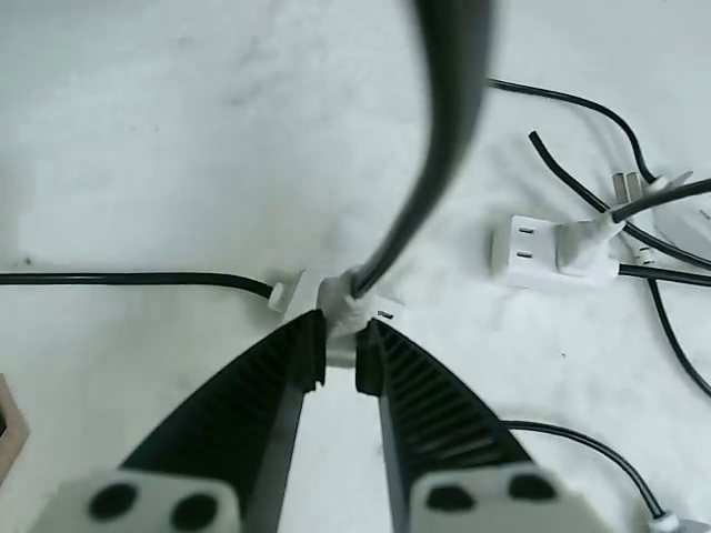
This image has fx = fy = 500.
- What's the distance to the surface at (260, 152) from the camera position?
Options: 58cm | 24cm | 38cm | 16cm
- 24cm
- What's the distance to the surface at (239, 250) from the camera position?
Options: 11cm | 23cm
- 23cm
- What's the distance to the surface at (348, 414) from the camera position?
Options: 21cm | 117cm | 66cm | 37cm
- 21cm
- What's the distance to the surface at (177, 248) from the camera position?
Options: 10cm | 15cm | 22cm
- 22cm
- What's the distance to the surface at (159, 249) from the camera position?
Options: 22cm | 11cm
- 22cm
- What's the distance to the surface at (389, 109) from the camera position?
Options: 14cm | 7cm | 26cm
- 26cm
